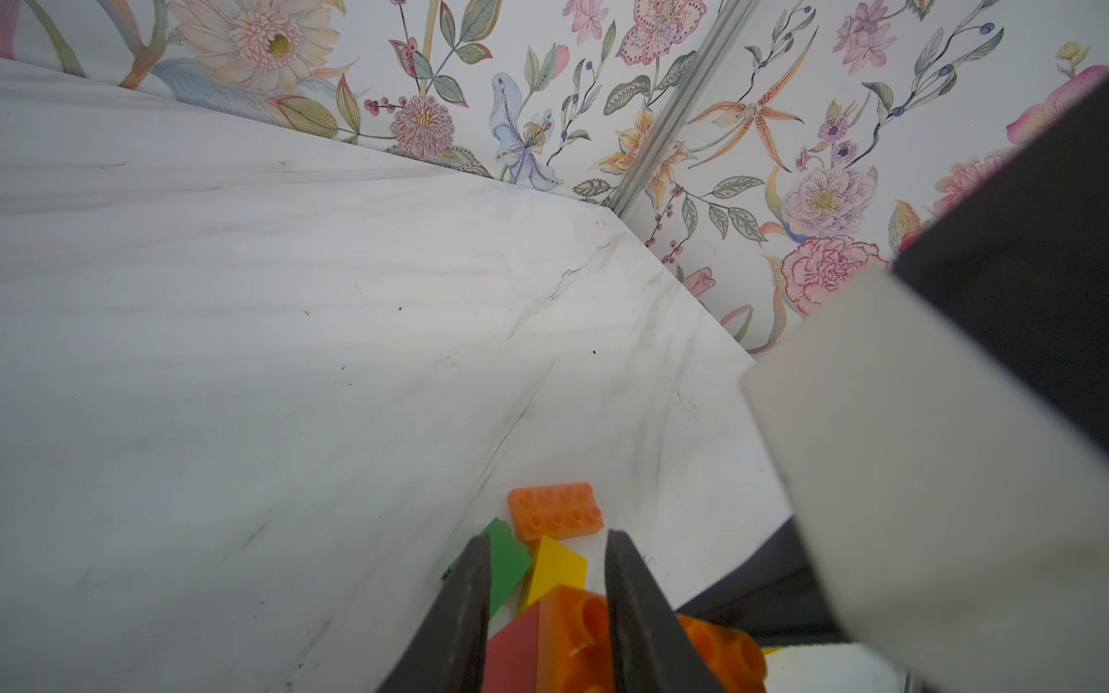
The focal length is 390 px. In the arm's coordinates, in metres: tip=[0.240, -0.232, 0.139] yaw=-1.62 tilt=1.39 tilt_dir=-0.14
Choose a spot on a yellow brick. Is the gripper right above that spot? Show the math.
Yellow brick: at (560, 566)
Spot straight below the gripper: (550, 557)
Error right in the image ≈ 0.069 m
Error up in the image ≈ 0.055 m, ignoring height (the point only appears below the landing spot because of the viewpoint)
Image right, in the arm's axes = (cos(yaw), sin(yaw)) = (cos(-1.62), sin(-1.62)) = (-0.049, -0.999)
Image up, in the arm's axes = (-sin(yaw), cos(yaw)) = (0.999, -0.049)
Move = error right × image right + error up × image up = 0.069 × (-0.049, -0.999) + 0.055 × (0.999, -0.049) = (0.052, -0.072) m
Target = tip + move = (0.240, -0.232) + (0.052, -0.072) = (0.292, -0.304) m
Distance to move = √(0.052² + (-0.072)²) = 0.089 m
Lined up (within 0.02 m)? 0.089 ≥ 0.02, so no
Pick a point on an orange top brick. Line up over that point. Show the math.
Orange top brick: at (556, 511)
Spot straight below the gripper: (550, 557)
Error right in the image ≈ 0.068 m
Error up in the image ≈ 0.087 m
Image right, in the arm's axes = (cos(yaw), sin(yaw)) = (cos(-1.62), sin(-1.62)) = (-0.049, -0.999)
Image up, in the arm's axes = (-sin(yaw), cos(yaw)) = (0.999, -0.049)
Move = error right × image right + error up × image up = 0.068 × (-0.049, -0.999) + 0.087 × (0.999, -0.049) = (0.084, -0.072) m
Target = tip + move = (0.240, -0.232) + (0.084, -0.072) = (0.324, -0.304) m
Distance to move = √(0.084² + (-0.072)²) = 0.111 m
Lined up before moving (within 0.02 m)? 0.111 ≥ 0.02, so no
